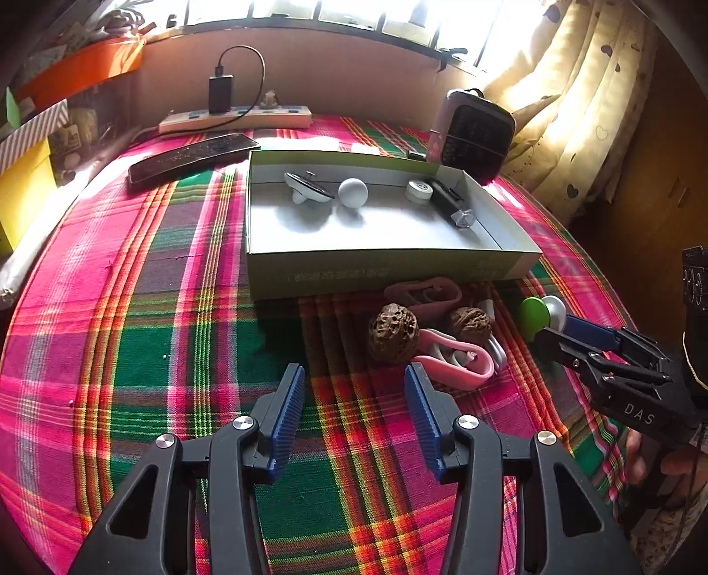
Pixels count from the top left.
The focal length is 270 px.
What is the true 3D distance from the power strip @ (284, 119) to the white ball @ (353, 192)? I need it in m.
~0.261 metres.
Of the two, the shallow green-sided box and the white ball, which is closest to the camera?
The shallow green-sided box.
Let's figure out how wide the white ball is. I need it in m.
~0.026 metres.
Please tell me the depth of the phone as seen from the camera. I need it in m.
~0.239 metres.
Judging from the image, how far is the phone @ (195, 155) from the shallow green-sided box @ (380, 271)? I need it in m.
~0.257 metres.
